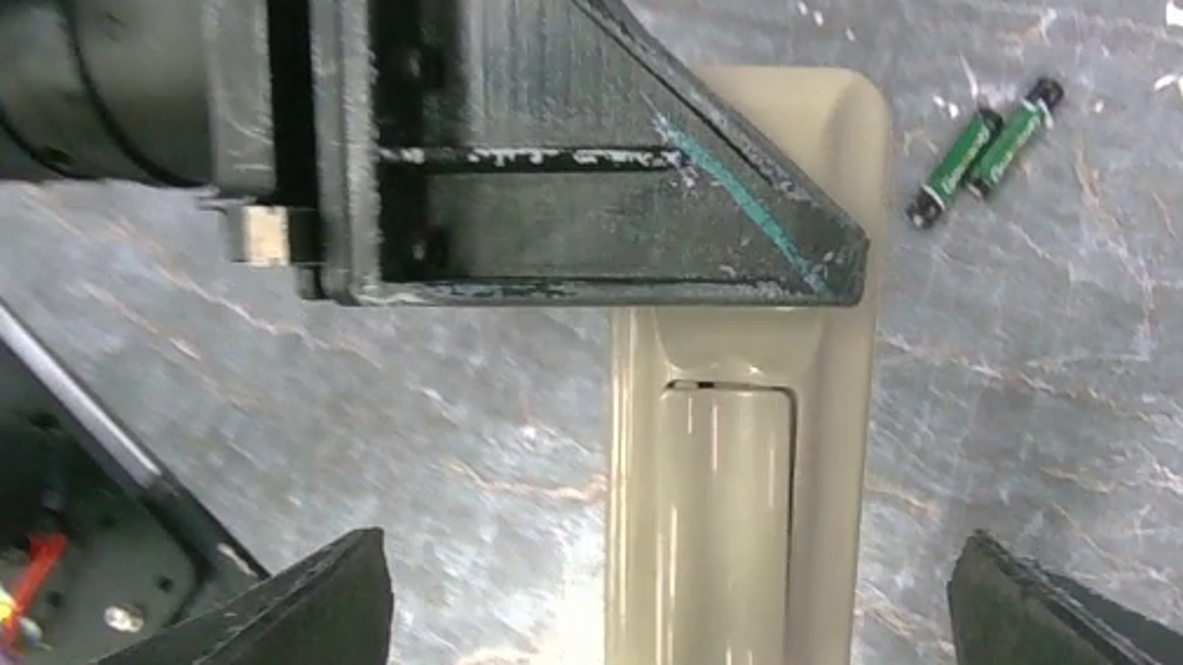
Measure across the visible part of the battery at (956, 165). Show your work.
True size ≈ 4.5 cm
Endpoints: (915, 226), (994, 110)
Size in the image = √((994 − 915)² + (226 − 110)²) = 140 px
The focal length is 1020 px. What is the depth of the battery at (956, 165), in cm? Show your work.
Distance from the camera = focal length × true size ÷ size in the image = 1020 × 4.5 ÷ 140 = 32.8 cm
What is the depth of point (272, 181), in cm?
15.9
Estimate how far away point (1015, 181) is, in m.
0.333
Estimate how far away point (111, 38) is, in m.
0.171
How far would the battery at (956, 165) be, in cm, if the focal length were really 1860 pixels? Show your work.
Distance from the camera = focal length × true size ÷ size in the image = 1860 × 4.5 ÷ 140 = 59.8 cm
